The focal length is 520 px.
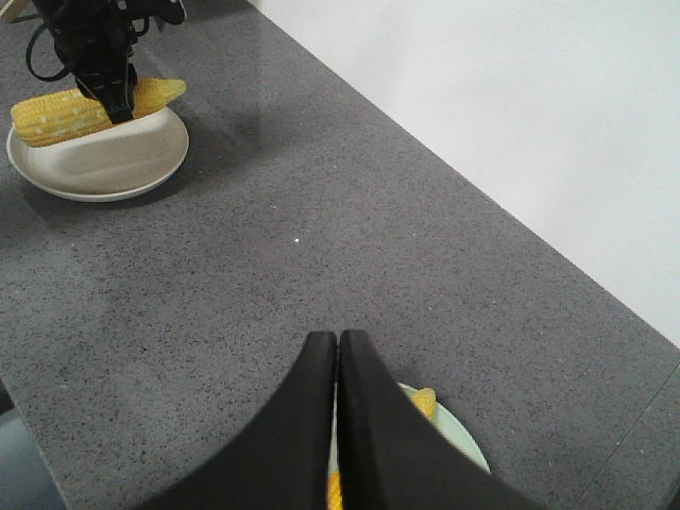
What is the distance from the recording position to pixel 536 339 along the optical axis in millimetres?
587

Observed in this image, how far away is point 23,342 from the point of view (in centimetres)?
47.0

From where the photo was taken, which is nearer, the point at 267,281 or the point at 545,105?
the point at 267,281

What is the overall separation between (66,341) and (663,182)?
606mm

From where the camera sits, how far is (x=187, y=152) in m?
0.67

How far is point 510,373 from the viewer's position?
1.811 feet

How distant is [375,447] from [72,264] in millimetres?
536

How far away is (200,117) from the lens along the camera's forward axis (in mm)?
716

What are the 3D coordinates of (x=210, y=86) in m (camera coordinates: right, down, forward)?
(-0.190, -0.218, 0.764)

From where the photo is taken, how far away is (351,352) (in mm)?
102

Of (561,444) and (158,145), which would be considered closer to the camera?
(561,444)

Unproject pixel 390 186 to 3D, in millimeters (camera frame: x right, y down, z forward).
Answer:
(64, -68, 704)

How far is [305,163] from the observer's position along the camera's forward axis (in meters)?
0.70

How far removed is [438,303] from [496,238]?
0.472 ft

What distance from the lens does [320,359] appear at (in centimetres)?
10.1

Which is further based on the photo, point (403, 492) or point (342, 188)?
point (342, 188)

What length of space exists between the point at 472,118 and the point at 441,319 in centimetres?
28.2

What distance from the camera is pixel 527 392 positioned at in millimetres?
541

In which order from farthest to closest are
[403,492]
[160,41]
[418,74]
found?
[160,41] > [418,74] > [403,492]

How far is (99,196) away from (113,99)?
4.70 inches

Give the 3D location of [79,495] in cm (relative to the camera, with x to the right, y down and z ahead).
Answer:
(-20.0, 19.6, 40.3)

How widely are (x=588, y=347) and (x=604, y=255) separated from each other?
0.390 feet

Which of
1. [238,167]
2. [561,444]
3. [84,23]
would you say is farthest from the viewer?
[238,167]
